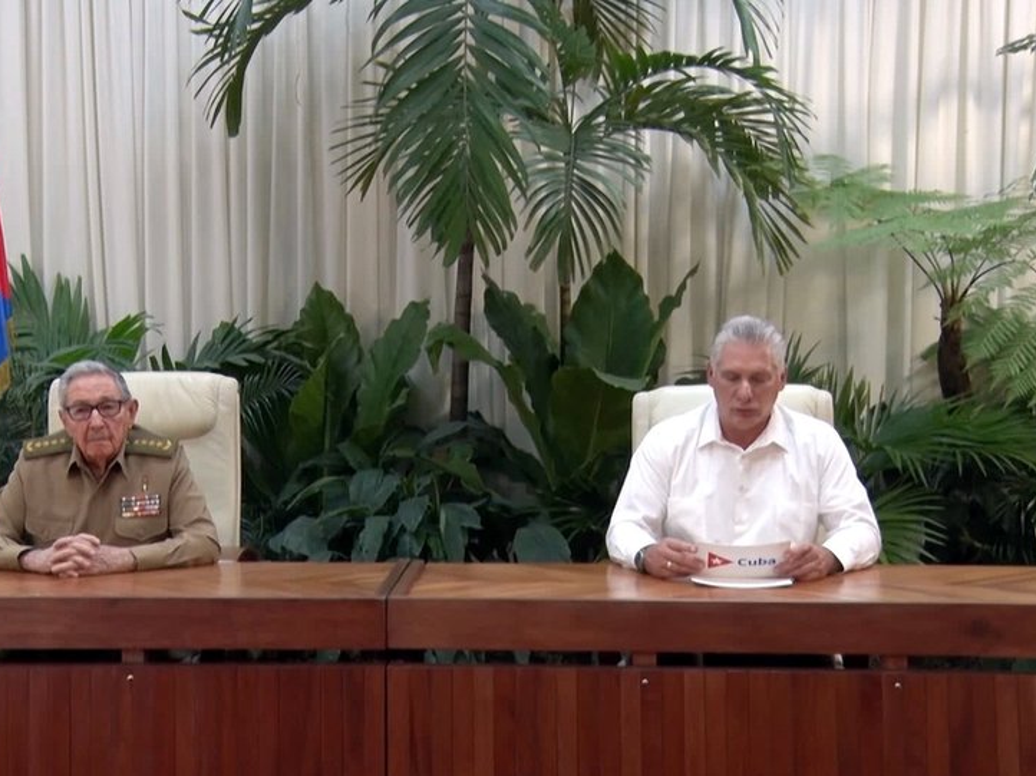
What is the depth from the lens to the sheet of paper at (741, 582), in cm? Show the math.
Opposite edges: (690, 582), (793, 584)
True size across the view ≈ 19.3 cm
Size in pixels = √((793 − 690)² + (584 − 582)²) = 103 px
Focal length ≈ 1220 px
Depth = focal length × true size / size in pixels = 1220 × 19.3 / 103 = 228.6 cm
